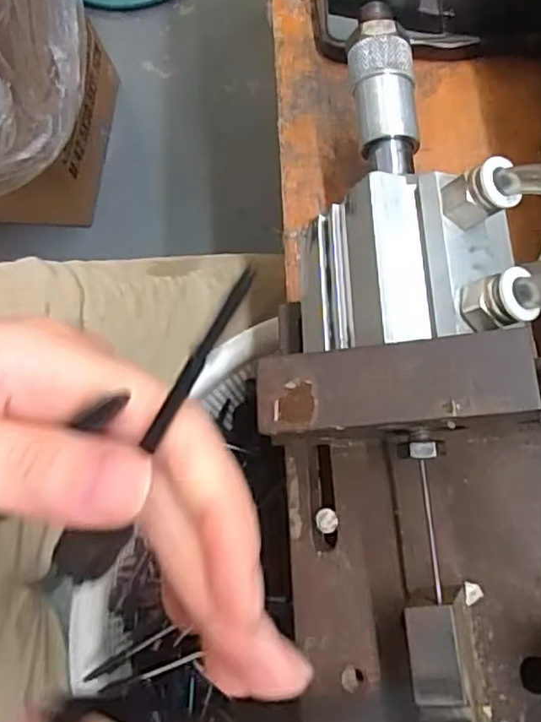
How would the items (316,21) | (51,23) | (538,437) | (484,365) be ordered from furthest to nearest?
(51,23)
(316,21)
(538,437)
(484,365)

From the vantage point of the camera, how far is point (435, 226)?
16.9 cm

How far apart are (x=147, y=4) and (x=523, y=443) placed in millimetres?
1218

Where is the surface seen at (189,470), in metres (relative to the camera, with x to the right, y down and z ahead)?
(-0.017, 0.023, 0.150)

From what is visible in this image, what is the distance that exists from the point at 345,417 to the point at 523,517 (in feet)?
0.276

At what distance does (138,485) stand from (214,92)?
1.106 meters

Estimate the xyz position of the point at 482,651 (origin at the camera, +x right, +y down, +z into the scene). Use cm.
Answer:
(6.5, 8.5, 20.4)

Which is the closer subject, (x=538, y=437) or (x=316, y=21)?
(x=538, y=437)

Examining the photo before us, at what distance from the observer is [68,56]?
76.5 cm

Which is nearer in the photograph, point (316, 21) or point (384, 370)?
point (384, 370)

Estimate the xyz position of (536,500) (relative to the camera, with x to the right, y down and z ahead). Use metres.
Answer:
(0.085, 0.043, 0.203)

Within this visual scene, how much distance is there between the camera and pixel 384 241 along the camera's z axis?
180mm

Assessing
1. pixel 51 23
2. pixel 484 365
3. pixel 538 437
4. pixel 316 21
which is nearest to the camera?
pixel 484 365

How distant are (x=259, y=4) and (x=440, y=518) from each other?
1.138m

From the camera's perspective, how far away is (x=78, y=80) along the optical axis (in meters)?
0.789

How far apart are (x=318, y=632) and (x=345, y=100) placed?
218mm

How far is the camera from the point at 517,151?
0.881 ft

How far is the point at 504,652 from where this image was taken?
0.663 ft

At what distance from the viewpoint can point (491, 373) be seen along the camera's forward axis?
0.146 metres

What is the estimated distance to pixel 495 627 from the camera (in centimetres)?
20.3

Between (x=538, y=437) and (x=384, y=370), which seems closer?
(x=384, y=370)

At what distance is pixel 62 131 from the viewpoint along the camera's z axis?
2.610 ft
